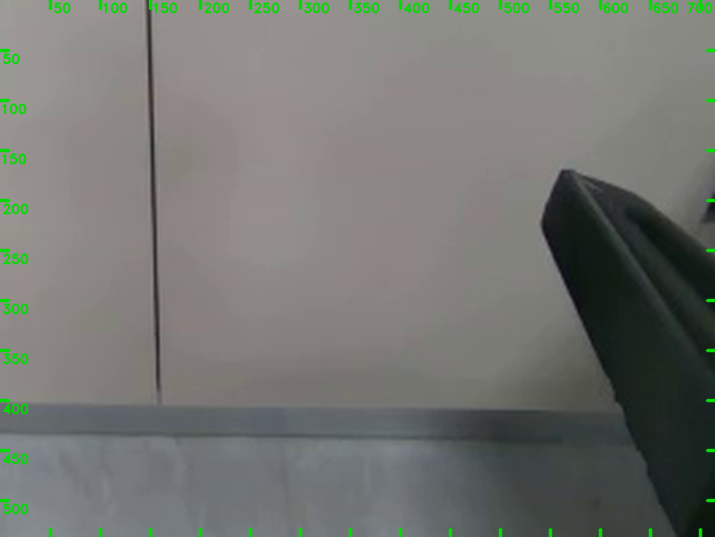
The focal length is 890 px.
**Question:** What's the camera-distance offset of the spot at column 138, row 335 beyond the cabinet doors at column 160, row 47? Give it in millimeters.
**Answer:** 160 mm

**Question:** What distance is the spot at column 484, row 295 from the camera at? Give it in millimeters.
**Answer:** 669 mm

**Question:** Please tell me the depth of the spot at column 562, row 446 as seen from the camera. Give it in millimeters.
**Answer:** 879 mm

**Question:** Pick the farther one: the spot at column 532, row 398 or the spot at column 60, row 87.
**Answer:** the spot at column 532, row 398

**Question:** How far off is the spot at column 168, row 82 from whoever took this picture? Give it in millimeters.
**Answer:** 511 mm

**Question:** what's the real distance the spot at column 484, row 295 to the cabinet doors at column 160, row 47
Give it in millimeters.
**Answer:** 301 mm

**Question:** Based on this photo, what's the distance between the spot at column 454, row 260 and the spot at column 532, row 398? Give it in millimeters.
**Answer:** 174 mm

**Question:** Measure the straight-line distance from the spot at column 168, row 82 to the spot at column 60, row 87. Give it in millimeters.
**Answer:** 65 mm

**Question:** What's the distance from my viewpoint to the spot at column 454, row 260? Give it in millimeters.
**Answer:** 642 mm

